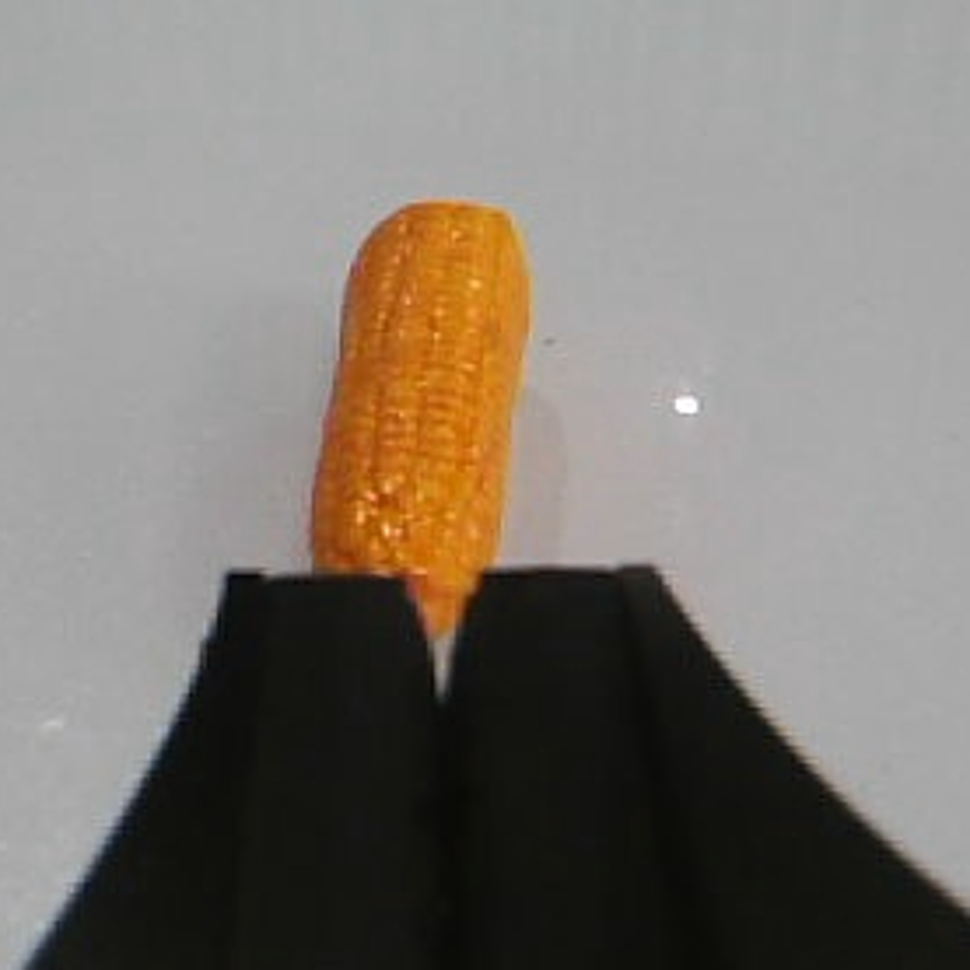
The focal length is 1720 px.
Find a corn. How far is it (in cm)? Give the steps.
Location: (414, 449)
Edge pixels: (330, 400), (511, 426)
Size in pixels = sqrt((511 - 330)^2 + (426 - 400)^2) = 183 px
Actual size: about 3.9 cm
Distance = focal length * actual size / size in pixels = 1720 * 3.9 / 183 = 36.7 cm
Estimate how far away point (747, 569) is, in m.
0.37
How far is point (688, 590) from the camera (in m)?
0.36
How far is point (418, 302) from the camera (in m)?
0.38
